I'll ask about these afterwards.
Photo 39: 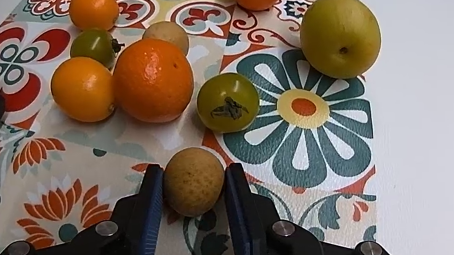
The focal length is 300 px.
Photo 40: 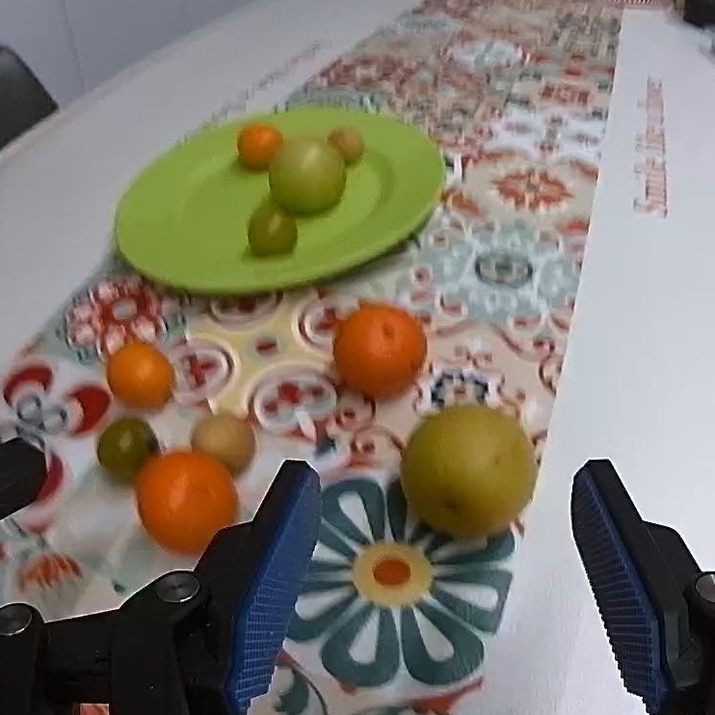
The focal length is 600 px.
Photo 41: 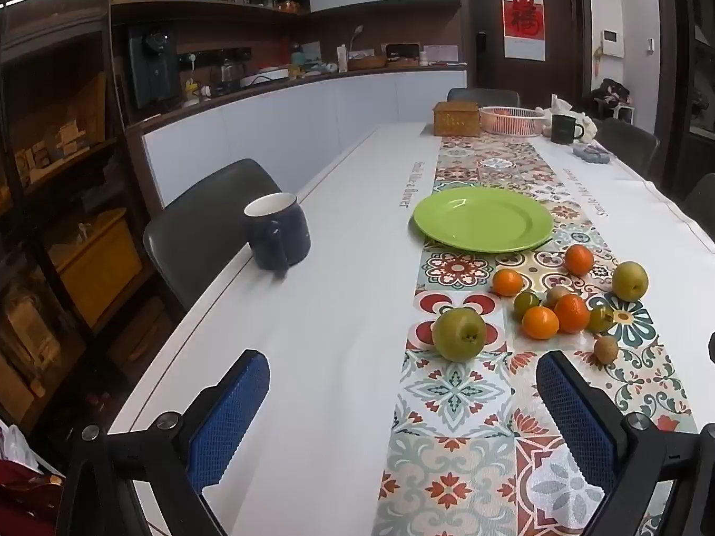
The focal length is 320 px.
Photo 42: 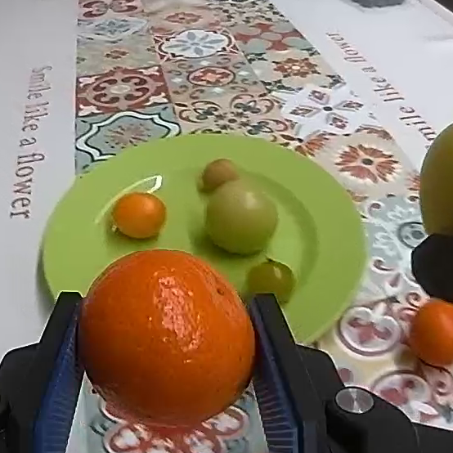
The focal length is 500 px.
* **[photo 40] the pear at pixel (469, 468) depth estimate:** 18.7 cm
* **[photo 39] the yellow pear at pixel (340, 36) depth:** 13.6 cm
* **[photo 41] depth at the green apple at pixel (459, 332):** 26.7 cm
